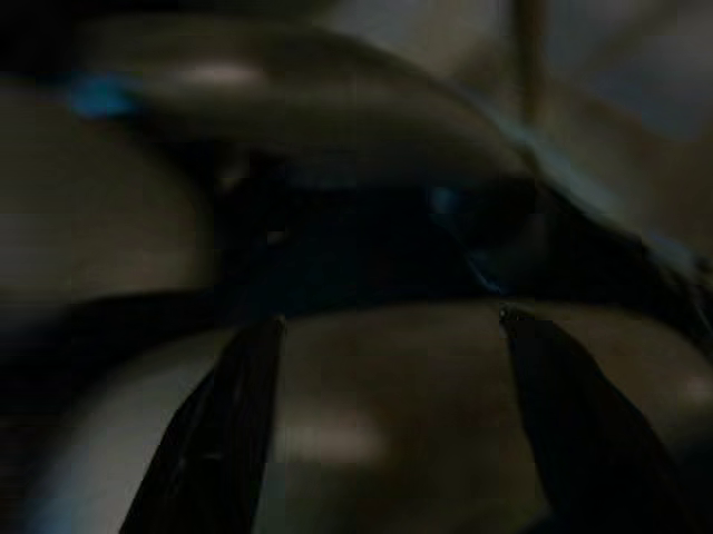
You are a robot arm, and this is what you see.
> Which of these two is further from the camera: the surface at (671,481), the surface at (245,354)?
The surface at (245,354)
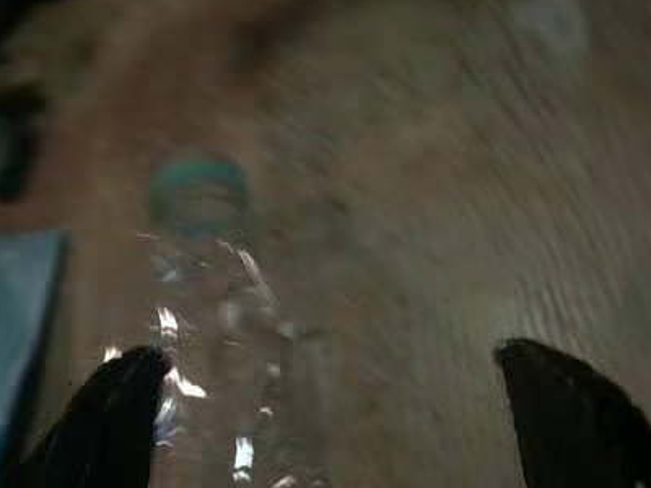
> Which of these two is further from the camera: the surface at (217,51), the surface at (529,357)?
The surface at (217,51)
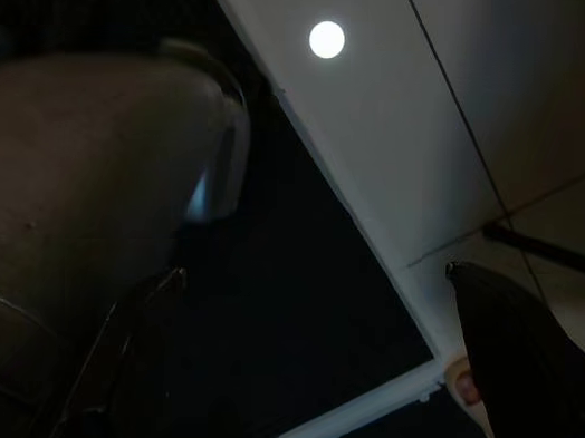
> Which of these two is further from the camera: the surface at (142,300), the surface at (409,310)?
The surface at (409,310)
